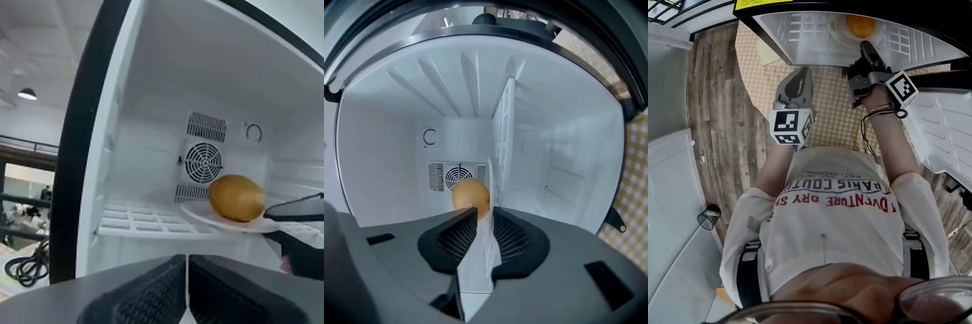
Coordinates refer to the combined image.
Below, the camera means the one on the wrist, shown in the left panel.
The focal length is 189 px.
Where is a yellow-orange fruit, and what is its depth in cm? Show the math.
Pixel: (238, 198)
Edges: (209, 198), (265, 198)
Apparent span = 265 − 209 = 56 px
Real span ≈ 8.1 cm
Depth = focal length × real span ÷ apparent span = 189 × 8.1 ÷ 56 = 27.3 cm
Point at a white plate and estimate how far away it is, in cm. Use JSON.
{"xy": [205, 216], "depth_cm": 24.9}
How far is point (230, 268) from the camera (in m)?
0.091
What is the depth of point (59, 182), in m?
0.121
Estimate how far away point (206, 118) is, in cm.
39.2
